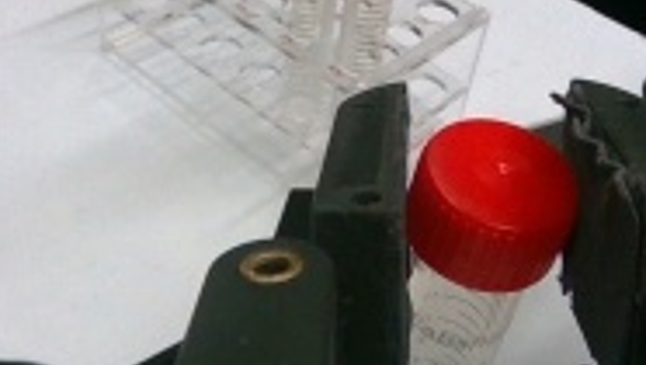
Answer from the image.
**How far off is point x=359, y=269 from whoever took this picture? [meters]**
Close to 0.076 m.

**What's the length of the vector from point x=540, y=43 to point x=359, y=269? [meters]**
The distance is about 0.363 m.

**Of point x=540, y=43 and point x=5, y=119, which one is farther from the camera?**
Point x=540, y=43 is the farther one.

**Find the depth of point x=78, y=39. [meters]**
0.371 m, roughly.

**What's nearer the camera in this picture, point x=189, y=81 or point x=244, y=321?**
Point x=244, y=321, I think.

